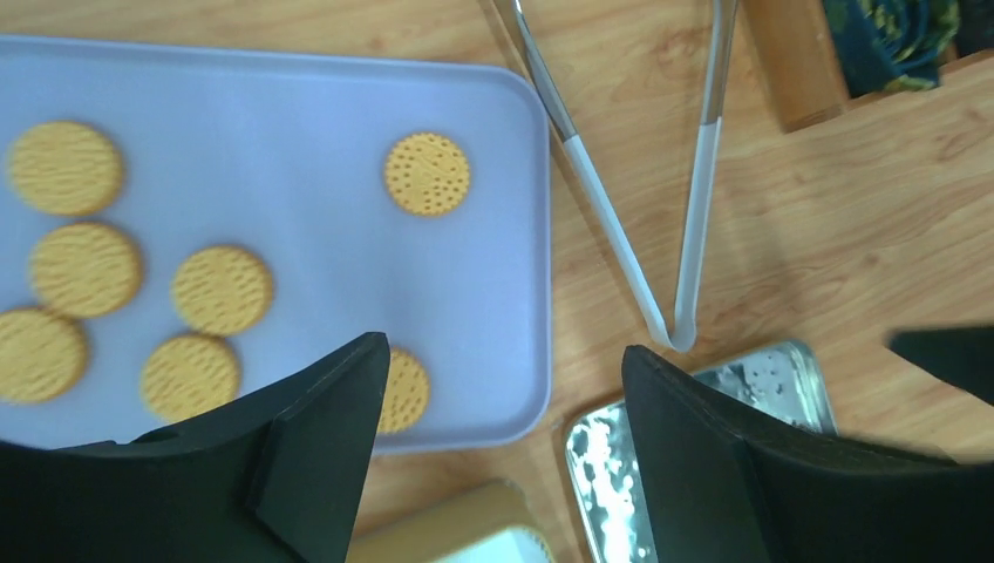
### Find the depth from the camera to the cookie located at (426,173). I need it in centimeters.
It's roughly 29.0 cm from the lens.

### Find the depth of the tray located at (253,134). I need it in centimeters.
It's roughly 27.9 cm from the lens.

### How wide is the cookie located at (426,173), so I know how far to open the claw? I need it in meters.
It's about 0.048 m across.

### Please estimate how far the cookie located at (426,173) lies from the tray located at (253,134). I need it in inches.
About 3.8 in.

